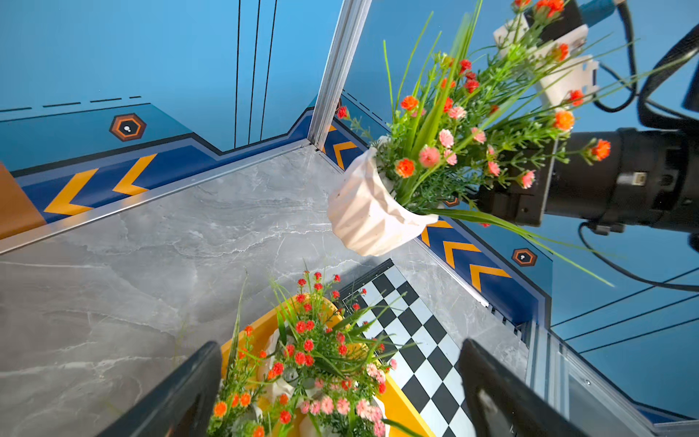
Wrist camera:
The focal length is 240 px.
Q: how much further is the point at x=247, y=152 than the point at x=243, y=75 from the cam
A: Just about 13.5 cm.
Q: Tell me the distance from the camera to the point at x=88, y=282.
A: Its depth is about 33.6 cm.
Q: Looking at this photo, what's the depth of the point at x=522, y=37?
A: 16.5 cm.
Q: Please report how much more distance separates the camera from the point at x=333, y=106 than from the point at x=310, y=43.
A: 14.6 cm.
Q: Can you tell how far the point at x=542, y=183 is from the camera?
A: 15.3 cm from the camera.
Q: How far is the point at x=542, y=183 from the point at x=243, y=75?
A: Best guess: 51.1 cm.
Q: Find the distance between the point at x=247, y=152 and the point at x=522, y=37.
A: Somewhere around 57.4 cm.
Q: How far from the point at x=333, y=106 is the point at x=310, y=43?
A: My estimate is 16.9 cm.
